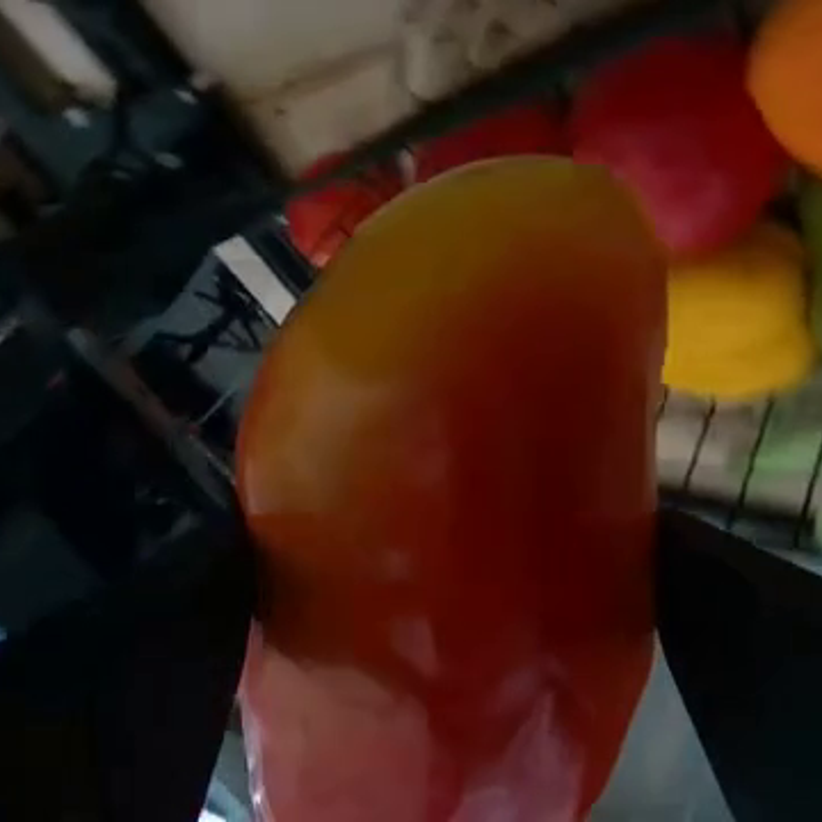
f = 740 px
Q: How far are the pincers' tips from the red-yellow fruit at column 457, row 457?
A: roughly 0.029 m
